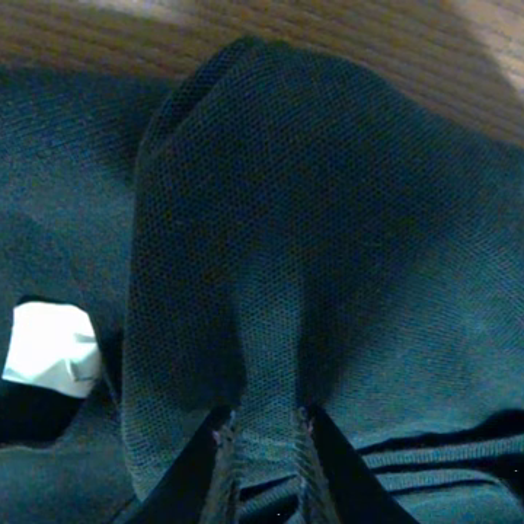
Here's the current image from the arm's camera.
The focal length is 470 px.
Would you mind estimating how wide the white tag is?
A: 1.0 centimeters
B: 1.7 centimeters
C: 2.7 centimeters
C

